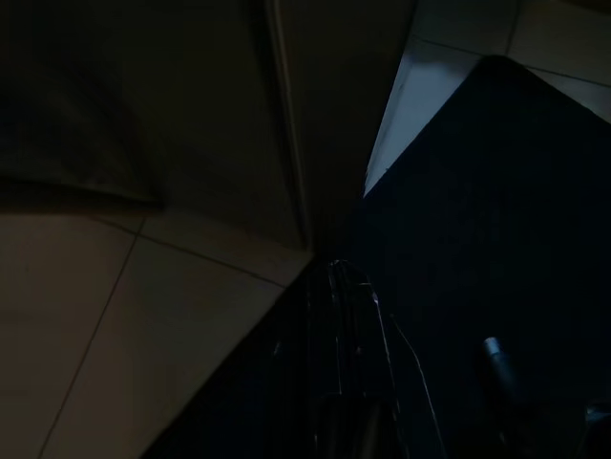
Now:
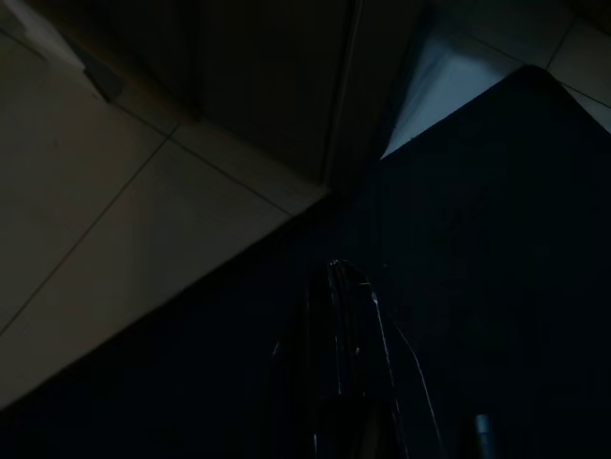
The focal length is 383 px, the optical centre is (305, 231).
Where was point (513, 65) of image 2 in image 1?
[472, 59]
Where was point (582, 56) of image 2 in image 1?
[541, 30]
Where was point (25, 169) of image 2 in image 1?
[3, 306]
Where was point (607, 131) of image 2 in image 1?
[585, 105]
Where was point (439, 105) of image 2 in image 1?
[406, 126]
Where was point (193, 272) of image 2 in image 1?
[202, 371]
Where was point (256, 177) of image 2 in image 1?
[239, 254]
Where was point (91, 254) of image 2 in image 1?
[95, 379]
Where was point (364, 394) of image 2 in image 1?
on the gripper
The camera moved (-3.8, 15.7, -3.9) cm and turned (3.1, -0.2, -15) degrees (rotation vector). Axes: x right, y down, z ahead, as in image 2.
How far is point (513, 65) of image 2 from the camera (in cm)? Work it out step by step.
Same point in image 1: (472, 59)
Lens distortion: small
With the camera's turn undone = (472, 59) rotated by (-3.1, 0.2, 15) degrees = (506, 131)
Shift in y = 131 - 65 = 66 px
Pixels from centre = 131 - 231 = -100 px
Depth = (focal length × move down - pixels from centre × move ahead) / shift = (383 × 15.7 - (-100) × (-3.9)) / 66 = (6013.1 - 390) / 66 = 5623.1 / 66 = 85.2 cm
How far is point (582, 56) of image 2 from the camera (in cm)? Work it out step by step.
Same point in image 1: (541, 30)
Lens distortion: small
With the camera's turn undone = (541, 30) rotated by (-3.1, 0.2, 15) degrees = (578, 121)
Shift in y = 121 - 56 = 65 px
Pixels from centre = 121 - 231 = -110 px
Depth = (focal length × move down - pixels from centre × move ahead) / shift = (383 × 15.7 - (-110) × (-3.9)) / 65 = (6013.1 - 429) / 65 = 5584.1 / 65 = 85.9 cm
